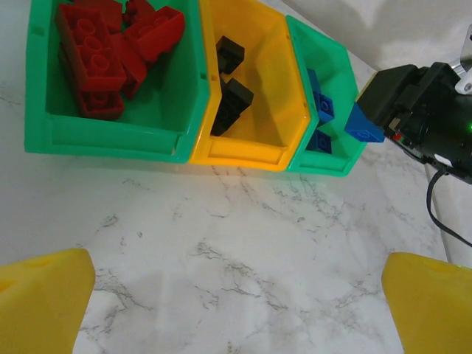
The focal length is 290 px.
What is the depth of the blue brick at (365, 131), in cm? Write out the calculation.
True span ≈ 4.0 cm
Edges: (349, 115), (375, 142)
Span in the image = sqrt((375 - 349)^2 + (142 - 115)^2) = 37 px
Distance = focal length * true span / span in the image = 290 * 4.0 / 37 = 31.4 cm
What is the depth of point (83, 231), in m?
0.221
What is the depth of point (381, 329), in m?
0.389
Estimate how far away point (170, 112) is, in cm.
26.9
